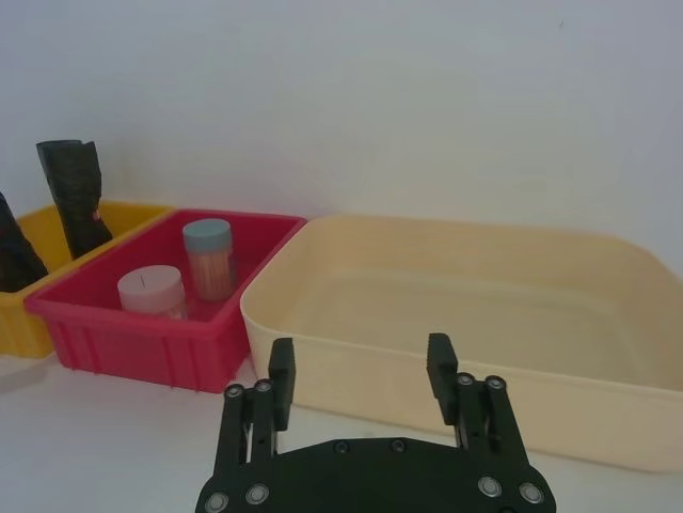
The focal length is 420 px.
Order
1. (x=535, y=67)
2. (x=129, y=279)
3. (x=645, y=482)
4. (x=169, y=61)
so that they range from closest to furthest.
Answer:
(x=645, y=482) → (x=129, y=279) → (x=535, y=67) → (x=169, y=61)

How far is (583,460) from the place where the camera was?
293mm

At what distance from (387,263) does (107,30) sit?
1.408ft

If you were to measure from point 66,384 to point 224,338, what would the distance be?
15.3 cm

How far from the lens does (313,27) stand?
0.437 metres

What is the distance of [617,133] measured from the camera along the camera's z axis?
0.418 metres

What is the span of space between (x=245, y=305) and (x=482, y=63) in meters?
0.328

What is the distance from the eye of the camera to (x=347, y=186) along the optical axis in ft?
1.663

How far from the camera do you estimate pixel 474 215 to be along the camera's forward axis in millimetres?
487

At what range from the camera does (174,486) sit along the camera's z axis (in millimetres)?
284

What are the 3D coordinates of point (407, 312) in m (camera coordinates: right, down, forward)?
(0.068, 0.060, 0.451)

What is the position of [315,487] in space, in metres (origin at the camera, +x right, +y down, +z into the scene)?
(-0.007, 0.056, 0.101)

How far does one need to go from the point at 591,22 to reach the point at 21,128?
69.5 centimetres

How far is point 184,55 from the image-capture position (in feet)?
1.574

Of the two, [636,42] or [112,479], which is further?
[636,42]

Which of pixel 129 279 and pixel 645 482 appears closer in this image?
pixel 645 482

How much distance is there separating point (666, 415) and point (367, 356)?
185mm

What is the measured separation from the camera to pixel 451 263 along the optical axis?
49.3 cm

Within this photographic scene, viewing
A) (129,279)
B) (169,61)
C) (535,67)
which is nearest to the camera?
(129,279)

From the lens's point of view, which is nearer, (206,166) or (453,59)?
(453,59)

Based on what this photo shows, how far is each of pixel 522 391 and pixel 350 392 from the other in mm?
118

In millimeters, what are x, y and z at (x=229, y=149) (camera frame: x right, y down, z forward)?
(-141, -133, 519)

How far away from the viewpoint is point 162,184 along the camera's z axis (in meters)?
0.560
